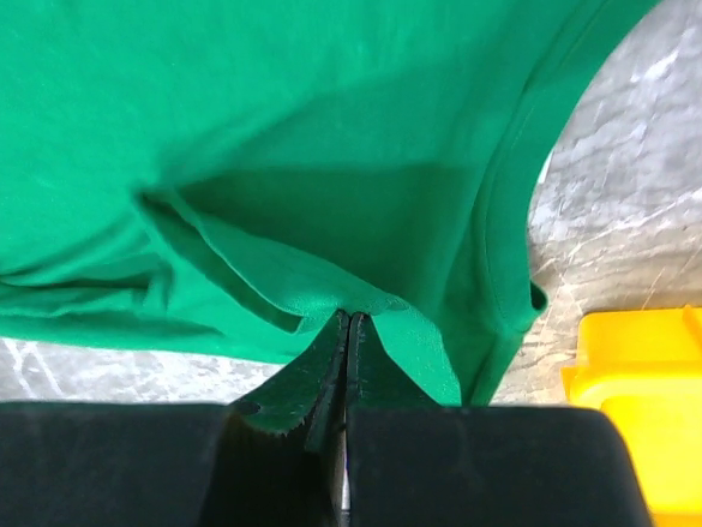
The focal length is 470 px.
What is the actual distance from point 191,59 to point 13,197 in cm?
15.0

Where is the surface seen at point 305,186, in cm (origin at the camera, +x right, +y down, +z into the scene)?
(-2.3, -3.9, 24.3)

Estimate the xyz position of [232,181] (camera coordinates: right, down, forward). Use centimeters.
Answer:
(-6.2, -4.3, 25.0)

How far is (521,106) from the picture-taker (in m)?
0.196

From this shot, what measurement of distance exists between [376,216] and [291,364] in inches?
6.13

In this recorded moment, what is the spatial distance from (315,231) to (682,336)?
0.639 ft

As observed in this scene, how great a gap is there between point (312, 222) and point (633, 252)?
0.167m

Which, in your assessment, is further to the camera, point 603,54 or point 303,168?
point 303,168

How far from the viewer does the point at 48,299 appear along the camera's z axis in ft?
1.034

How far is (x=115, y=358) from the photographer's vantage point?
0.363m

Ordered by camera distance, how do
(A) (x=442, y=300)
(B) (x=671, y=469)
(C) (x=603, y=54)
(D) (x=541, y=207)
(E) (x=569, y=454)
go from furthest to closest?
(B) (x=671, y=469) > (A) (x=442, y=300) > (D) (x=541, y=207) > (C) (x=603, y=54) > (E) (x=569, y=454)

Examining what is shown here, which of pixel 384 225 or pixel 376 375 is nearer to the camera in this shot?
pixel 376 375

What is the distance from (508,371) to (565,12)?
0.690ft

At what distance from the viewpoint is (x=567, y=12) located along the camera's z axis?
172mm

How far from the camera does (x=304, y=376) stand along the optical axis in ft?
0.301

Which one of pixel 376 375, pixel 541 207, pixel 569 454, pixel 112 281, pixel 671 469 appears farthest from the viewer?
pixel 671 469

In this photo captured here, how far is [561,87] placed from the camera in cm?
19.0

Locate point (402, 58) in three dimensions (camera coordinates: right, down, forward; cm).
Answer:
(2.2, -8.6, 19.5)

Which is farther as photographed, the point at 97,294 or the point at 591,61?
the point at 97,294

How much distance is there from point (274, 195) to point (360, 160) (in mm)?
52

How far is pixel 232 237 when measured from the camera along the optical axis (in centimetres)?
25.9

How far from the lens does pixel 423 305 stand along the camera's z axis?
262mm

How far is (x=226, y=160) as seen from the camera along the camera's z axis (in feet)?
0.796
